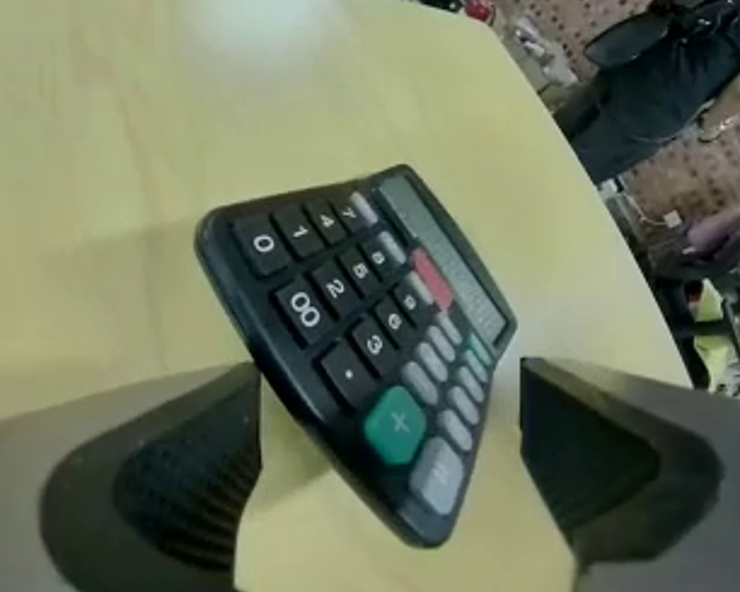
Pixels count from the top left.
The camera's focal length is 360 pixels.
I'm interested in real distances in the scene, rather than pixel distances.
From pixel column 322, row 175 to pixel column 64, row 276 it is 139 millimetres.
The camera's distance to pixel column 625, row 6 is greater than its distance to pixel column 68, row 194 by 1297 millimetres.
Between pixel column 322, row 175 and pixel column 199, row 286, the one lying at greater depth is pixel column 322, row 175.
